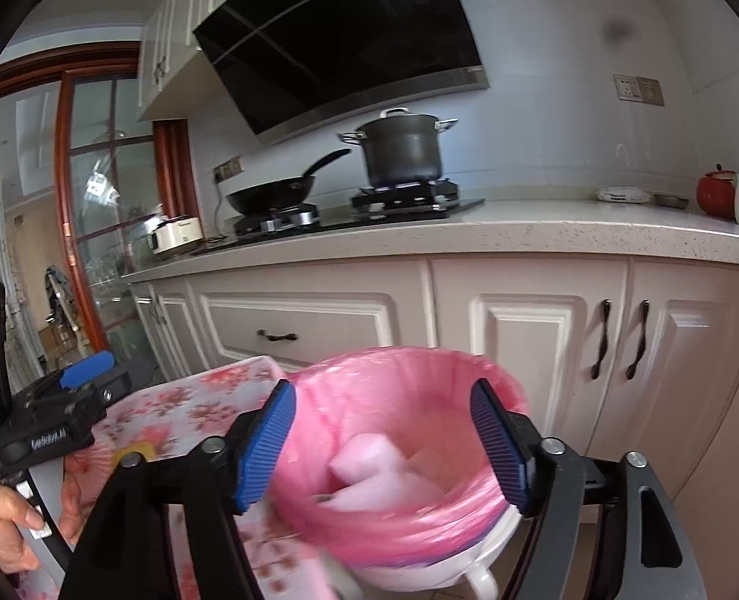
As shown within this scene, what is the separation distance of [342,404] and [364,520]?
20.6 cm

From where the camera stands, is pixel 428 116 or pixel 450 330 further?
pixel 428 116

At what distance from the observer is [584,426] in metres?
0.406

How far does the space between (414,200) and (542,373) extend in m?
0.432

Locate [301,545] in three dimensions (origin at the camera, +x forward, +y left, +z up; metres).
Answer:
(0.198, 0.062, -0.211)

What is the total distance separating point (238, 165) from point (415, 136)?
1.085 metres

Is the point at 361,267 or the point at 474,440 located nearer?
the point at 474,440

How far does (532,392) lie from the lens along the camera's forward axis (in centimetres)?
43.6

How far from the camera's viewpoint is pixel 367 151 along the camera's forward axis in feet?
2.194

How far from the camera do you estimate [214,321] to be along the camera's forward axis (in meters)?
0.824

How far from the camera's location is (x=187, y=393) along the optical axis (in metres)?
0.464

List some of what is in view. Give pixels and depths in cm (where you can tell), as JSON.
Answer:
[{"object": "floral cloth", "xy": [197, 412], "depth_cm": 40.6}, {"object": "stone counter", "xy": [530, 228], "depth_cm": 33.2}, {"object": "pink bag", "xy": [406, 452]}]

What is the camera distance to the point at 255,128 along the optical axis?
1.043 m

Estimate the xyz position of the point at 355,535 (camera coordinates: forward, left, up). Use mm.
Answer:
(162, 12, -158)

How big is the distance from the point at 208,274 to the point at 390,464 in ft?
2.241

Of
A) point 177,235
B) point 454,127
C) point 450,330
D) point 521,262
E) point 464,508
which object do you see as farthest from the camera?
point 177,235

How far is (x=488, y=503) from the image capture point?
0.533 feet

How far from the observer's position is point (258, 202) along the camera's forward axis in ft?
2.809
